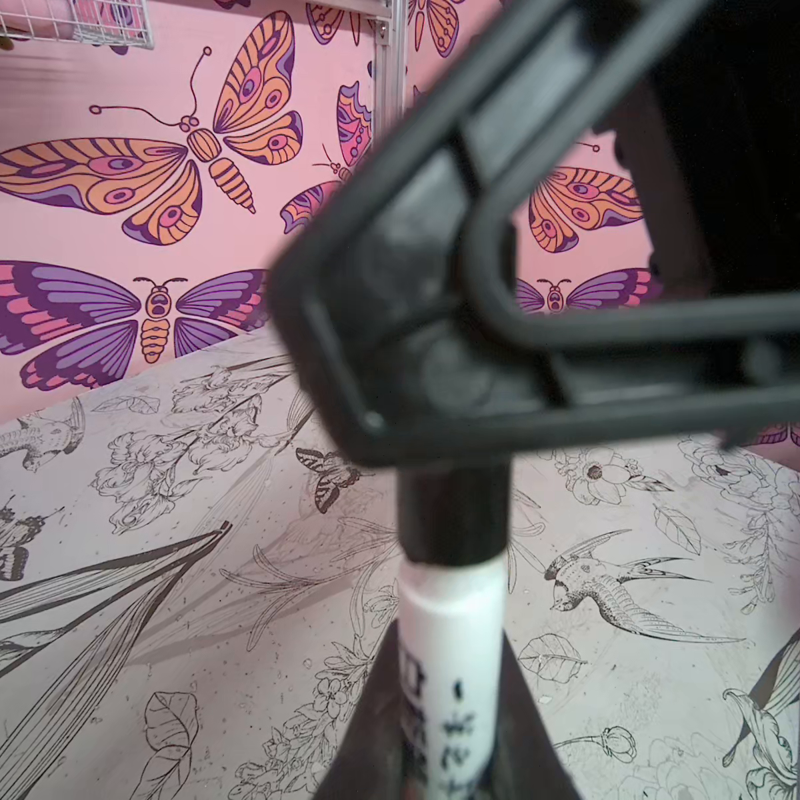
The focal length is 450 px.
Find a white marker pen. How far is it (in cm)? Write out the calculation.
Location: (449, 748)
Edge pixels: (398, 630), (502, 631)
Size in pixels = sqrt((502 - 398)^2 + (631 - 630)^2) = 104 px
Actual size ≈ 1.4 cm
Distance from the camera = focal length * actual size / size in pixels = 450 * 1.4 / 104 = 6.1 cm
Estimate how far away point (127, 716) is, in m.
0.273
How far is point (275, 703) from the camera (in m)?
0.287
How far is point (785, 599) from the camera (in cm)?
38.7
